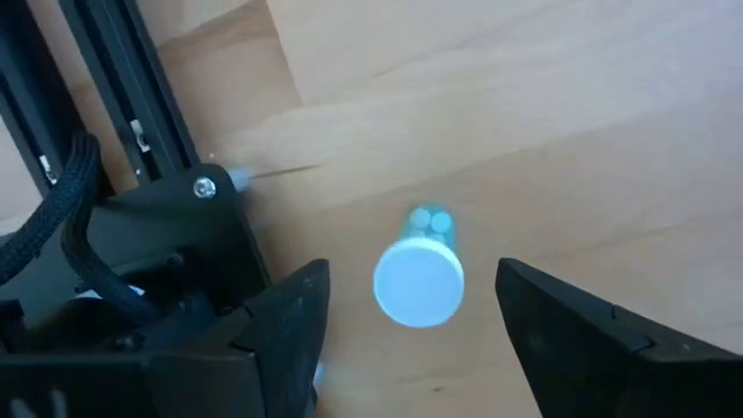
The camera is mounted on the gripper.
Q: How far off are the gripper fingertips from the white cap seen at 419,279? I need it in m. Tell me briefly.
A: The white cap seen at 419,279 lies roughly 0.003 m from the fingertips.
